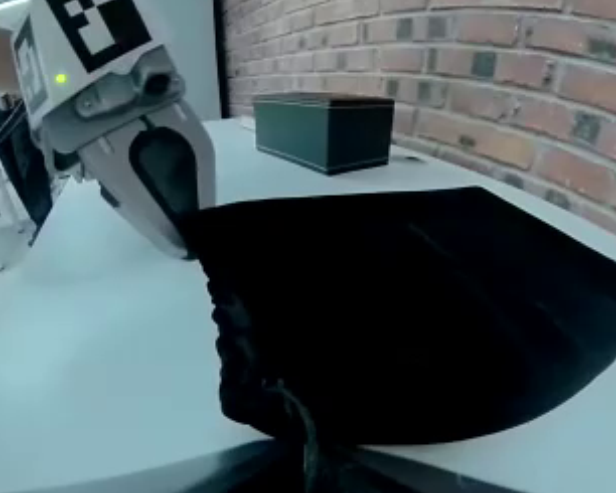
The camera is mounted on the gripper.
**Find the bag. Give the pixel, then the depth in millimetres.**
x=441, y=308, 157 mm

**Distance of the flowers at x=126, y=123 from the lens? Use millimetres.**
flowers not found

